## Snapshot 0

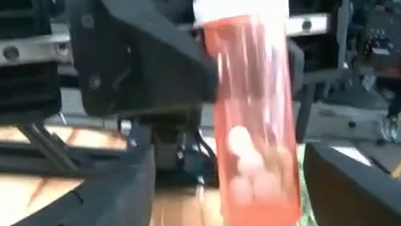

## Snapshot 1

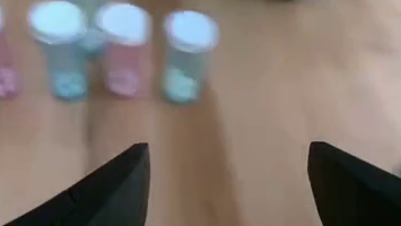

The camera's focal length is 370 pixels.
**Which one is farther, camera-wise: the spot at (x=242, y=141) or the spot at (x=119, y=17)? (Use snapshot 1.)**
spot at (x=242, y=141)

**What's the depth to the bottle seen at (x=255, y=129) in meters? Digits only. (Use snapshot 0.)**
0.102

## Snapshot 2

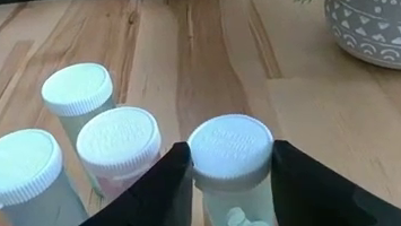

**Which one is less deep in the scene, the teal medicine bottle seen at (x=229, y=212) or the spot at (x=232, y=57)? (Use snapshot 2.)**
teal medicine bottle seen at (x=229, y=212)

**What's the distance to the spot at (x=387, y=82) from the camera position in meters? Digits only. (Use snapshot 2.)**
0.216

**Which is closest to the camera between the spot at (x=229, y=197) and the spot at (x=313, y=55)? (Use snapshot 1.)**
spot at (x=229, y=197)

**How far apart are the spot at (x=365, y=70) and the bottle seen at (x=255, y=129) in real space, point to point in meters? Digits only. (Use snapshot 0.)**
2.267

